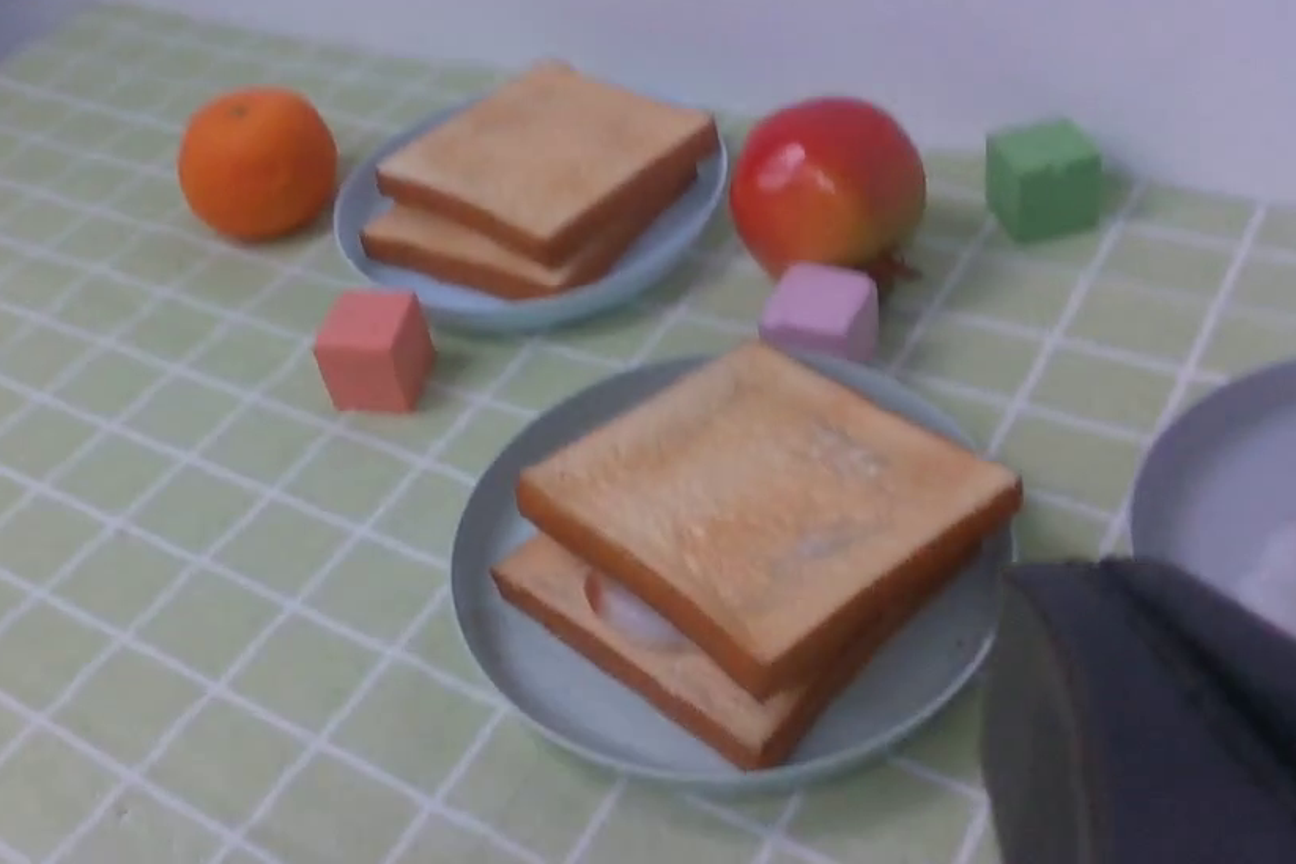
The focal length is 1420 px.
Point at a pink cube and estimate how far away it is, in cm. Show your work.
Pixel: (372, 347)
Endpoints: (373, 290), (373, 411)
Apparent span = 411 - 290 = 121 px
Real span ≈ 5.1 cm
Depth = focal length * real span / apparent span = 1420 * 5.1 / 121 = 59.9 cm
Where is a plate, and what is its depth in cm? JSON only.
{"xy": [575, 704], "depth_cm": 45.8}
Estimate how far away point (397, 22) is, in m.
0.846
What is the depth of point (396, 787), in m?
0.450
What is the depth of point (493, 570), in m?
0.487
